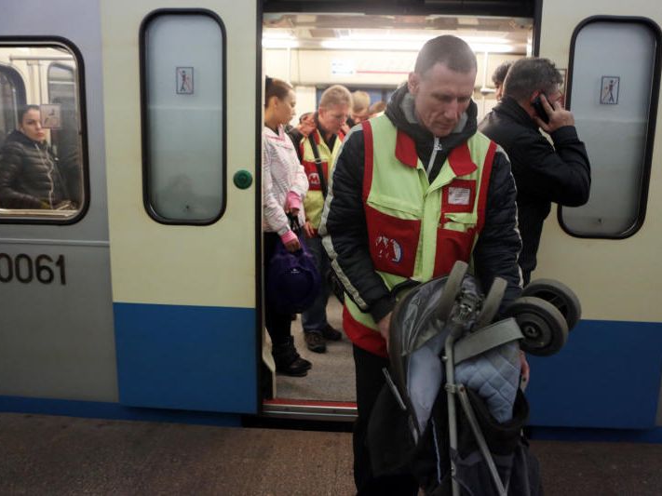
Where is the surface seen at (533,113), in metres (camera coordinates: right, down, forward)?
(0.80, -0.53, 2.27)

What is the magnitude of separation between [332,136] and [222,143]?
1.84 metres

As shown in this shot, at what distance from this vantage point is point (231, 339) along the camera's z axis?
2.96 m

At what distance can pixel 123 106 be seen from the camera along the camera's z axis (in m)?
2.81

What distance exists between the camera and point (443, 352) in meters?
1.64

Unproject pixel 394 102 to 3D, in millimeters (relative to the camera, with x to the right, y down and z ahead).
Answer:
(207, -474, 1882)

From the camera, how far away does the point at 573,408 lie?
2.93 metres

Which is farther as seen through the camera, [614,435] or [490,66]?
[490,66]

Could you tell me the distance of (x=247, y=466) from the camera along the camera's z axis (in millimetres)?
2817

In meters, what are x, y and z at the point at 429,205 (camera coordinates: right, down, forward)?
(0.31, -0.13, 1.78)

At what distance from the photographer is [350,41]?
23.1 feet

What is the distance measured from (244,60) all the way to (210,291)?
1.15 metres

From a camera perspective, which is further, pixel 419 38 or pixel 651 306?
pixel 419 38

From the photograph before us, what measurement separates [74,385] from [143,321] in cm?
60

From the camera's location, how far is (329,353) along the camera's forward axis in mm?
4219

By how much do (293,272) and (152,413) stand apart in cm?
111

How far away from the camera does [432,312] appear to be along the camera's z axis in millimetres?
1612

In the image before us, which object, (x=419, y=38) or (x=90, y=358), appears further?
(x=419, y=38)

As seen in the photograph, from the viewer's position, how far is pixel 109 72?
280 cm

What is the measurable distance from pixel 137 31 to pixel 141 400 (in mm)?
1891

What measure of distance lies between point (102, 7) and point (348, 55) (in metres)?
5.30
